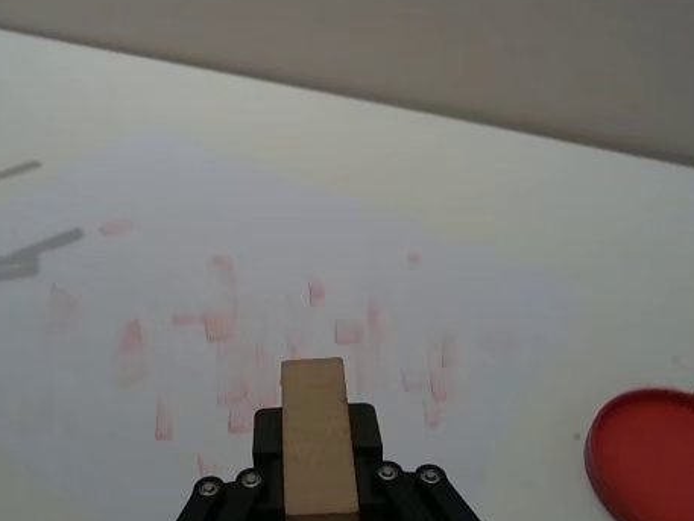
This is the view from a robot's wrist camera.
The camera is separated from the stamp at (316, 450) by 15 centimetres.
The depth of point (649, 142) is 38 centimetres.
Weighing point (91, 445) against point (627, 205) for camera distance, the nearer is point (91, 445).
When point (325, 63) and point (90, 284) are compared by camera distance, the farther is point (325, 63).
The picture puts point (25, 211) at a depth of 34 centimetres.
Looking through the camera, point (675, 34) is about 34 centimetres away.
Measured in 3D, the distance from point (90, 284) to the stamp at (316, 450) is 21 centimetres.
